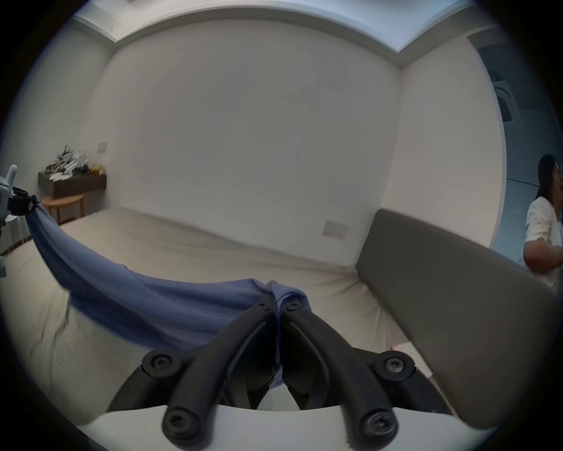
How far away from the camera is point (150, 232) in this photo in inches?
31.70

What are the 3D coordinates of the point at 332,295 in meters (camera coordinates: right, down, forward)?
(0.261, 0.355, 0.775)

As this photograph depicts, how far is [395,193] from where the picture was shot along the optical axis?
3.100ft

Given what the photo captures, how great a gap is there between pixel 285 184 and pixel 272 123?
15.91 inches

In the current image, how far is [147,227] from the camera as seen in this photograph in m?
0.842

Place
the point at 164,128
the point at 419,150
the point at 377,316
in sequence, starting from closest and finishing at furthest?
the point at 377,316, the point at 419,150, the point at 164,128

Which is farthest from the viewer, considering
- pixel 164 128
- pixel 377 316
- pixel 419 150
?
pixel 164 128

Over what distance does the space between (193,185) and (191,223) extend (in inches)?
10.52

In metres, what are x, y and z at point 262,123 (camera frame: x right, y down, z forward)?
(-0.120, -0.638, 0.912)

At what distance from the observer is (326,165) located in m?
0.999

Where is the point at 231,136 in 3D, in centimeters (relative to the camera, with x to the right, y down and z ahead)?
(-31.8, -56.3, 92.2)

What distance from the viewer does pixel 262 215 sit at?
106.5 cm

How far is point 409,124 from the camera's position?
80.1cm

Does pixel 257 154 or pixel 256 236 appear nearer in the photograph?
pixel 257 154

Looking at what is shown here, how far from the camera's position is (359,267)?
1.089 m

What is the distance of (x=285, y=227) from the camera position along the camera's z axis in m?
1.092

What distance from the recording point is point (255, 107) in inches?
34.65

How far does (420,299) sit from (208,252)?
1.071 meters

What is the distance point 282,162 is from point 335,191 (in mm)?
394

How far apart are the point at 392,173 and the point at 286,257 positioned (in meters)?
0.966

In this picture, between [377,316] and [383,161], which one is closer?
[377,316]

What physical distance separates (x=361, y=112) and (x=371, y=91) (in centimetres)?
24.7
